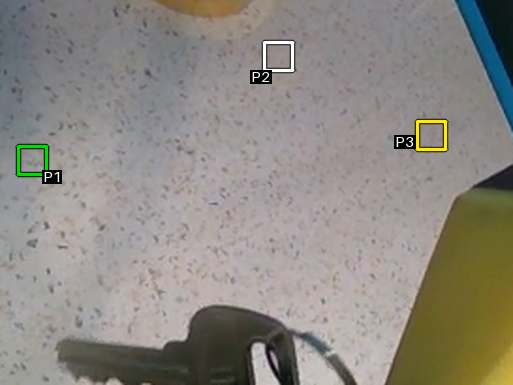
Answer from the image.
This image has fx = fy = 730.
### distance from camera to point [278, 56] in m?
about 0.436 metres

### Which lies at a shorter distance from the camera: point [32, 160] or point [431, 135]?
point [32, 160]

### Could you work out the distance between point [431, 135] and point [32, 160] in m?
about 0.319 metres

